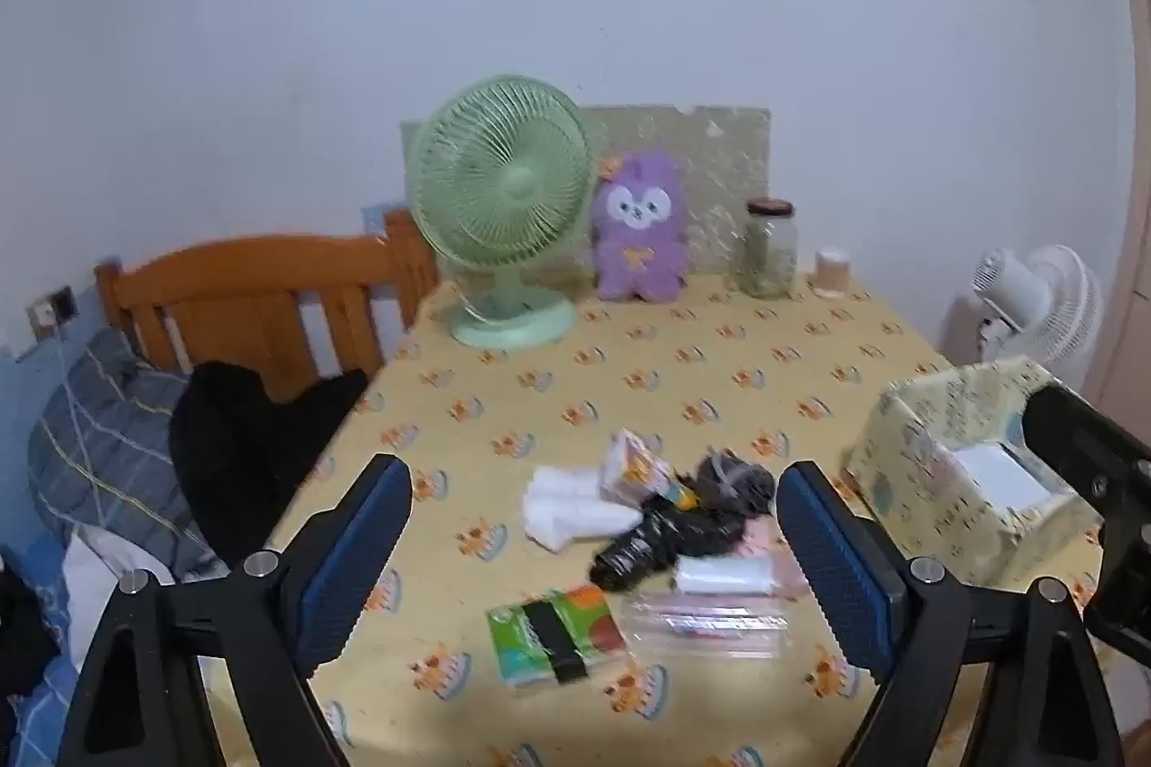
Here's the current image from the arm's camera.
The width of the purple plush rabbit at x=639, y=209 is 13 cm.
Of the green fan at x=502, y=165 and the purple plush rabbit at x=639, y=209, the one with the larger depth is the purple plush rabbit.
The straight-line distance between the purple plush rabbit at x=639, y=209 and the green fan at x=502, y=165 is 28 cm.
